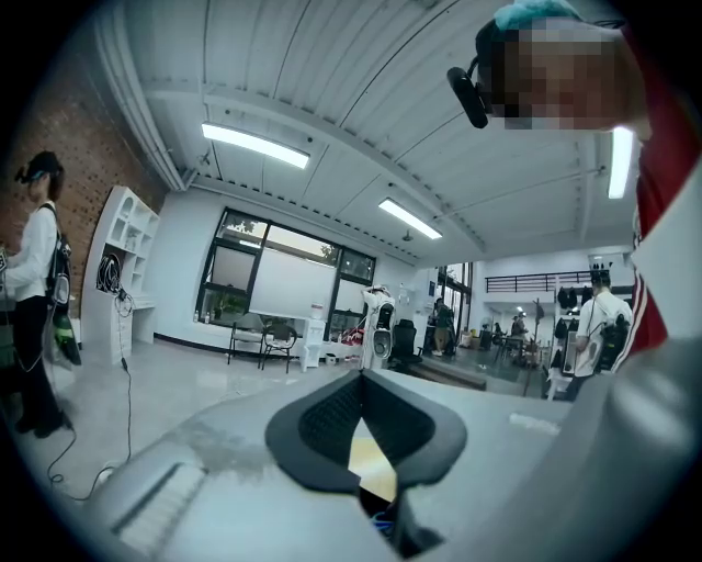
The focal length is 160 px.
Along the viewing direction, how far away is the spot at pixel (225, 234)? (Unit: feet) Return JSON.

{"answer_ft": 8.3}

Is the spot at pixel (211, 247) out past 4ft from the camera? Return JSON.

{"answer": true}

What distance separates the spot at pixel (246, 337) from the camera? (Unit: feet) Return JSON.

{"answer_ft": 7.1}

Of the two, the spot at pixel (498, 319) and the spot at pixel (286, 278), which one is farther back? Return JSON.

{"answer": "spot at pixel (498, 319)"}

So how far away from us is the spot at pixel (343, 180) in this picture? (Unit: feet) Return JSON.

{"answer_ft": 6.8}

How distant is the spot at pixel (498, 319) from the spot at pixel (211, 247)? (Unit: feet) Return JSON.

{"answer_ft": 32.8}

